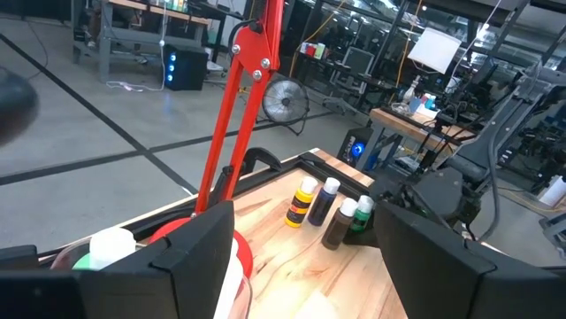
The Euclidean distance from the gripper fingertips to the white cap at (332, 182) is 446 millimetres.
